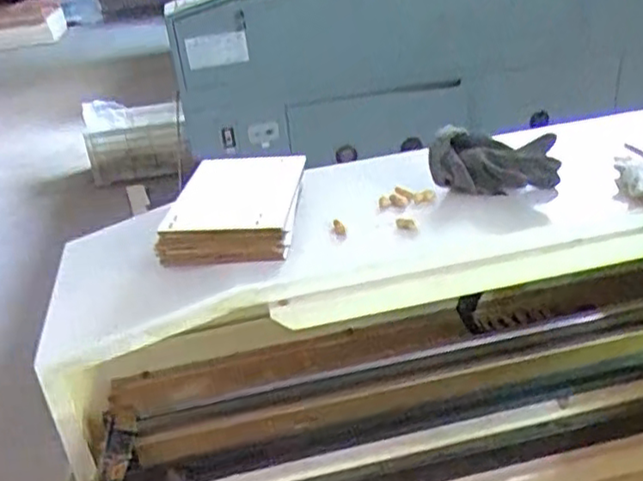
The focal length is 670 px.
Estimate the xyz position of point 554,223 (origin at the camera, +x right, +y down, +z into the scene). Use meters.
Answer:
(0.245, -0.018, 0.710)

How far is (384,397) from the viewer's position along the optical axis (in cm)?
76.2

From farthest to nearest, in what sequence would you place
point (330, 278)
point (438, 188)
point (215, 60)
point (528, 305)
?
point (215, 60), point (528, 305), point (438, 188), point (330, 278)

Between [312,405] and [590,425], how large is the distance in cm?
34.1

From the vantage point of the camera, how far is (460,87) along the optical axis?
2.060 metres

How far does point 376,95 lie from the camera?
6.338ft

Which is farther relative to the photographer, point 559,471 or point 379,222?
point 559,471

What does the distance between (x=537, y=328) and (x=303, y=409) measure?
0.298 meters

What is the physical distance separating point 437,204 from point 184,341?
1.285 feet

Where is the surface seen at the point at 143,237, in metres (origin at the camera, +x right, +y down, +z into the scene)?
(-0.182, -0.003, 0.689)

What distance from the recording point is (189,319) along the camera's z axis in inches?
25.80

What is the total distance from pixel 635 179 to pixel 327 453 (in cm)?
44.9

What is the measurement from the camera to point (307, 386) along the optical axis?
756 mm

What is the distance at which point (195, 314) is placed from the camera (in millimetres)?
647

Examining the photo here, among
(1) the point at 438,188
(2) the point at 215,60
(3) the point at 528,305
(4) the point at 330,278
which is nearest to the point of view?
(4) the point at 330,278

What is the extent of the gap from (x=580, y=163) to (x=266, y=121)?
1260mm

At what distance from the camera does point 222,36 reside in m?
1.661

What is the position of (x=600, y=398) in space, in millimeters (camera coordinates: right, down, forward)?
(336, 191, 811)

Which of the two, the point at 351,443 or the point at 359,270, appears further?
the point at 351,443

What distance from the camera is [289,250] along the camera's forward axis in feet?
2.193

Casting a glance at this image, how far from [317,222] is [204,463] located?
296 mm

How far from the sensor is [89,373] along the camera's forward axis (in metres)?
0.931

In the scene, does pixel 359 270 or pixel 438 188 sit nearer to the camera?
pixel 359 270
